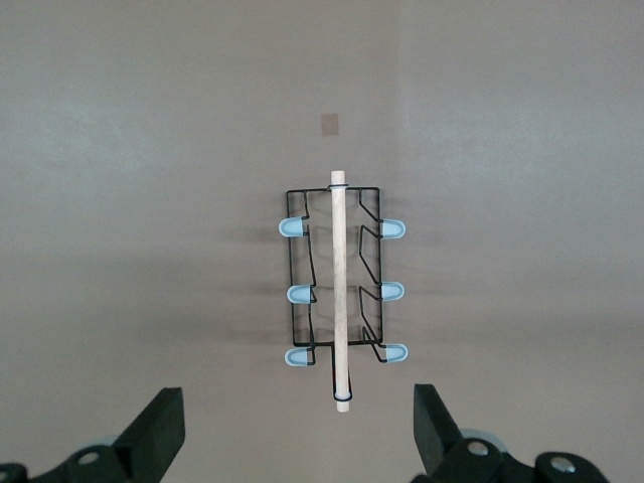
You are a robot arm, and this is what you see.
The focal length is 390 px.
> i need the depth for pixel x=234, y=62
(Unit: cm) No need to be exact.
Around 53 centimeters.
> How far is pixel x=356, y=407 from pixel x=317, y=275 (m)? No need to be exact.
About 0.21 meters, straight-line.
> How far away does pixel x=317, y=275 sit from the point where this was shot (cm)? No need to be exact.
It's 57 centimeters away.
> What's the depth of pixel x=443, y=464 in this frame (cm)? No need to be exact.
Maybe 10 centimeters.
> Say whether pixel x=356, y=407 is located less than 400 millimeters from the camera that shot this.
No
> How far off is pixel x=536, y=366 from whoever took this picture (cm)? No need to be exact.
Around 59 centimeters.
